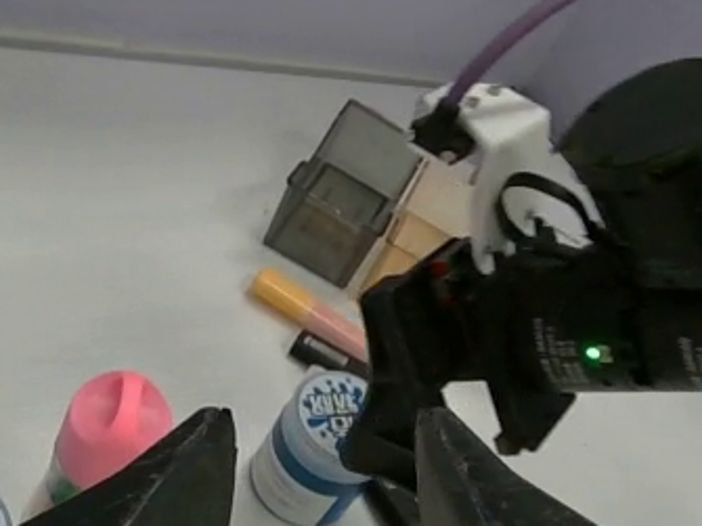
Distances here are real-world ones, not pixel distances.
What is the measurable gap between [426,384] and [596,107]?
0.404 feet

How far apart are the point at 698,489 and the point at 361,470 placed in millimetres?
391

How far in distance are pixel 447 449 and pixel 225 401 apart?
15.89 inches

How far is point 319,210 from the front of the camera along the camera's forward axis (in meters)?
0.59

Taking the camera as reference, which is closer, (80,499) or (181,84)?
(80,499)

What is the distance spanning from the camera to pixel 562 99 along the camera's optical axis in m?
1.06

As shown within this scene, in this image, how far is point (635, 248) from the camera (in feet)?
0.87

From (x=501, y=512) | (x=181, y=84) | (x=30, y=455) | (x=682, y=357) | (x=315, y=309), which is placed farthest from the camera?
(x=181, y=84)

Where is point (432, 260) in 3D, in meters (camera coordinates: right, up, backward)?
(0.033, 0.000, -0.334)

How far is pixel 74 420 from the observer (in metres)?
0.31

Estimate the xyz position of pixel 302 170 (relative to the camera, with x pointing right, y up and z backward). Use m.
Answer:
(-0.035, 0.066, -0.603)

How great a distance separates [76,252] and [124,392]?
0.25m

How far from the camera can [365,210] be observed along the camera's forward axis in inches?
23.64

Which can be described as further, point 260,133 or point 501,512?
point 260,133

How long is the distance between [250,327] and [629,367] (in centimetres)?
31.0

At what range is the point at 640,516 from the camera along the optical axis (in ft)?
1.95

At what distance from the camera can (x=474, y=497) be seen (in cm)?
9.6

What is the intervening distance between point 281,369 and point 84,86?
0.983 ft

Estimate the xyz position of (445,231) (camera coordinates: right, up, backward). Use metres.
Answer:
(0.084, 0.027, -0.741)

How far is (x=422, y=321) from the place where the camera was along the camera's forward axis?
330 mm

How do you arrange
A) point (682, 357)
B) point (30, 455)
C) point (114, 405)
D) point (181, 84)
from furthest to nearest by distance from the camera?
point (181, 84), point (30, 455), point (114, 405), point (682, 357)

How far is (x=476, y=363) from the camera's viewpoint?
337 mm
